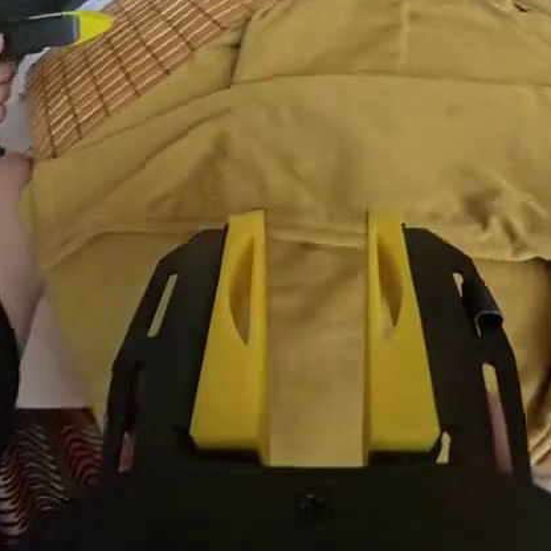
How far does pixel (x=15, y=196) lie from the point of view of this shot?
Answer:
39.1cm.
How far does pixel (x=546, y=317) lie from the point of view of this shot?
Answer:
20.2cm.
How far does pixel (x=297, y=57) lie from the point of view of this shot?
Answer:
32.2cm.
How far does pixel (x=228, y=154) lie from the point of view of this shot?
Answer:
29.9cm.
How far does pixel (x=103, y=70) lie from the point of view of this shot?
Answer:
41.4cm.
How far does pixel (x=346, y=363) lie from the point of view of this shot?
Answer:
23.0cm.
